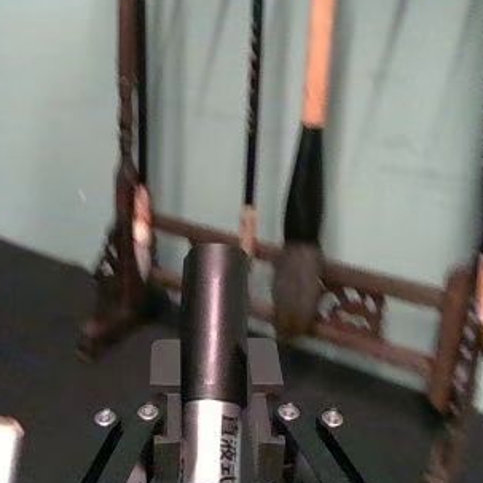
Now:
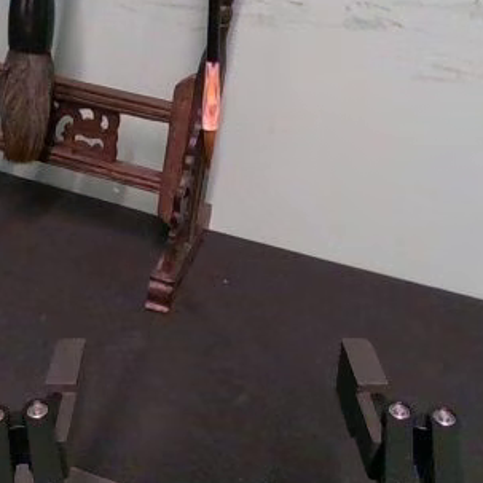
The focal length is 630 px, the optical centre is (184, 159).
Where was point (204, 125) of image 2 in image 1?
[480, 318]
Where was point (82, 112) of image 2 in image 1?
[347, 292]
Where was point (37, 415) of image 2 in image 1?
on the gripper
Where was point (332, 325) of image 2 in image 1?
out of view
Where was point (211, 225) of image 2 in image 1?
[481, 406]
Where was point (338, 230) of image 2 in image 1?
out of view
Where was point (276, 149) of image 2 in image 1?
out of view
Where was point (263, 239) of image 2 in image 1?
out of view
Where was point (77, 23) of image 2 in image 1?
[335, 200]
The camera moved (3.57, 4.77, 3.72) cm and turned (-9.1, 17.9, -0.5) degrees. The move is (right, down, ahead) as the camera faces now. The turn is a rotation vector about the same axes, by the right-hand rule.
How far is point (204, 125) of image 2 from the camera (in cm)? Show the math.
In image 1: (480, 318)
Lens distortion: small
With the camera's turn undone = (480, 318) rotated by (9.1, -17.9, 0.5) degrees = (259, 207)
Parallax in y = 207 − 125 = 82 px
Pixels from centre = 207 − 159 = 48 px
Depth = (focal length × move down − pixels from centre × move ahead) ÷ parallax = (630 × 4.77 − 48 × 3.72) ÷ 82 = (3005.1 − 178.56) ÷ 82 = 2826.54 ÷ 82 = 34.5 cm
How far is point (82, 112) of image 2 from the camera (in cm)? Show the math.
In image 1: (347, 292)
Lens distortion: small
With the camera's turn undone = (347, 292) rotated by (9.1, -17.9, 0.5) degrees = (144, 187)
Parallax in y = 187 − 112 = 75 px
Pixels from centre = 187 − 159 = 28 px
Depth = (focal length × move down − pixels from centre × move ahead) ÷ parallax = (630 × 4.77 − 28 × 3.72) ÷ 75 = (3005.1 − 104.16) ÷ 75 = 2900.94 ÷ 75 = 38.7 cm
